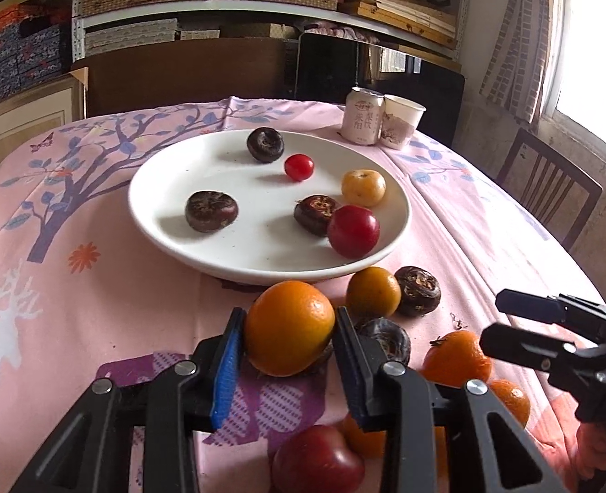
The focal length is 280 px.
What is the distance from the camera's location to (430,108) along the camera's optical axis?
48.87 inches

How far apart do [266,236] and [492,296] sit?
8.44 inches

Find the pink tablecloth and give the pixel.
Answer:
[40, 311]

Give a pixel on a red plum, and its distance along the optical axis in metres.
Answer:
(317,465), 0.087 metres

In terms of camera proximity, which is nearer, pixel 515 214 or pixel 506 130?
pixel 515 214

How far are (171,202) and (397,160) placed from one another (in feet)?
1.089

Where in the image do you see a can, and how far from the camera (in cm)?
(362, 116), 41.0 cm

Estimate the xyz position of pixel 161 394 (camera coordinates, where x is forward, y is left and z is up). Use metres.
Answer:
(0.063, 0.038, -0.041)

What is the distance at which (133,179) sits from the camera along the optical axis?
0.690 feet

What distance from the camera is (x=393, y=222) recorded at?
0.235 meters

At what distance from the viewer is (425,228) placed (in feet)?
0.933

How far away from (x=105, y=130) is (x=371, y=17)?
1173mm

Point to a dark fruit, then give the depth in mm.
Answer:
(418, 290), 189 mm

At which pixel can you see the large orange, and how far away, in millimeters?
[289,327], 99 millimeters

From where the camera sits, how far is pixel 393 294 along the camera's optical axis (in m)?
0.173

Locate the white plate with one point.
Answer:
[200,246]

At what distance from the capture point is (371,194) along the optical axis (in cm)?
25.7

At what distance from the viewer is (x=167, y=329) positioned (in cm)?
15.8

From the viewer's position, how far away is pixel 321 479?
0.084 metres

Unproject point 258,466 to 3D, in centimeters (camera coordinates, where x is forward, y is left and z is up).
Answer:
(10.9, 2.1, -11.0)

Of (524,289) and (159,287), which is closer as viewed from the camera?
(159,287)

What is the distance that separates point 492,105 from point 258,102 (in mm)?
1338

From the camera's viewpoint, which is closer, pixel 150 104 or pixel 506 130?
pixel 150 104
